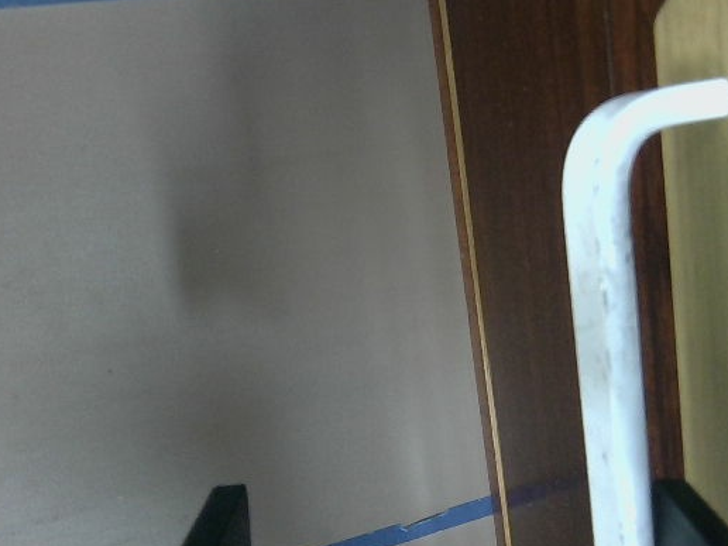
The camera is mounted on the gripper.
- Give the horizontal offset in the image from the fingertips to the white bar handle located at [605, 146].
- Looks like 2.8 cm right.
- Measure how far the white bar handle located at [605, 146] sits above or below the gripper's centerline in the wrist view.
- 8.3 cm up.
